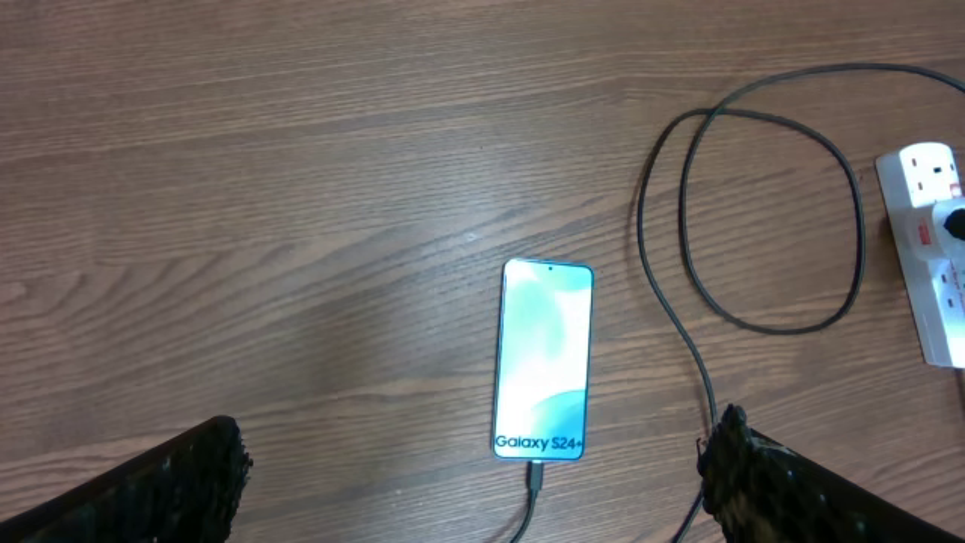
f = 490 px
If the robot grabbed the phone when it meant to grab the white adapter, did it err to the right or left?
left

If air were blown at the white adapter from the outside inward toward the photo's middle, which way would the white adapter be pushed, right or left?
left

